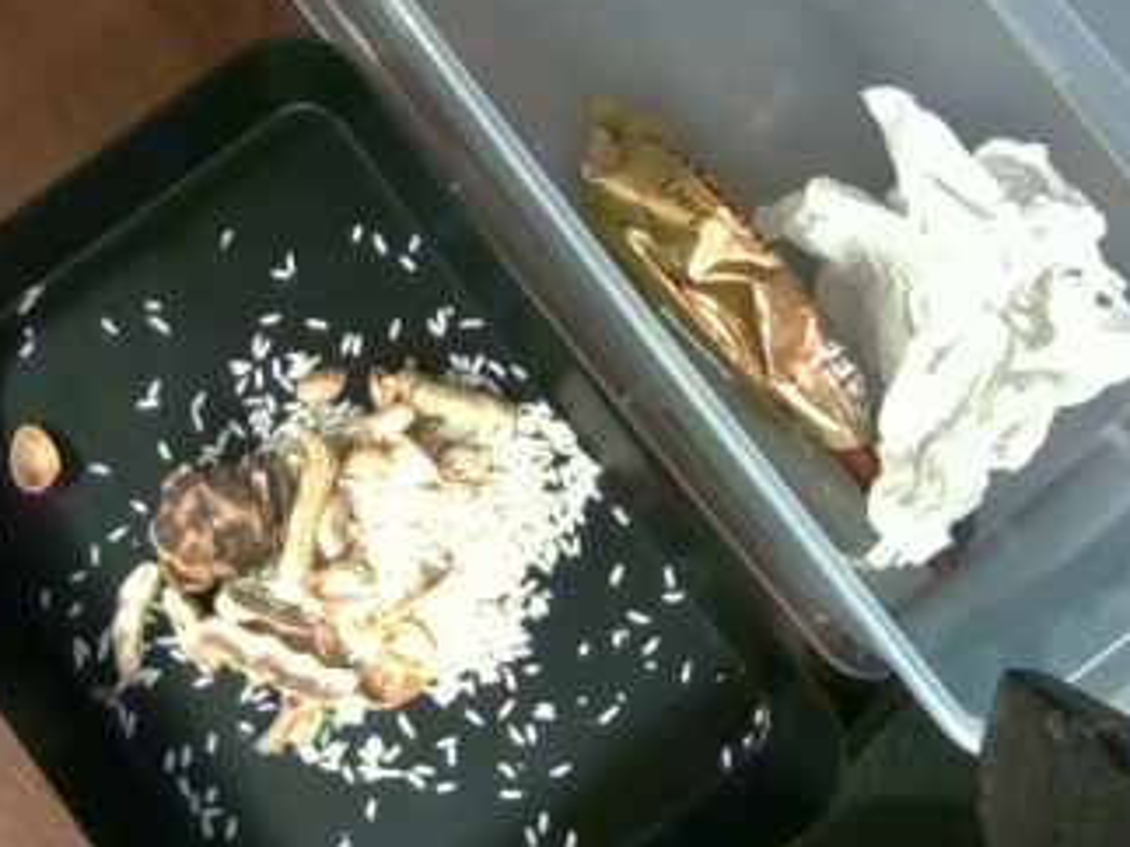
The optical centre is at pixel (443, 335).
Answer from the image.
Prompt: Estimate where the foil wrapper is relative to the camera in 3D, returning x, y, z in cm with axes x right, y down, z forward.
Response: 7.3, -2.6, 33.4

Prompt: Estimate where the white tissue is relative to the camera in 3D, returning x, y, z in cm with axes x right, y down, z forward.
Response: 14.6, -1.4, 31.4

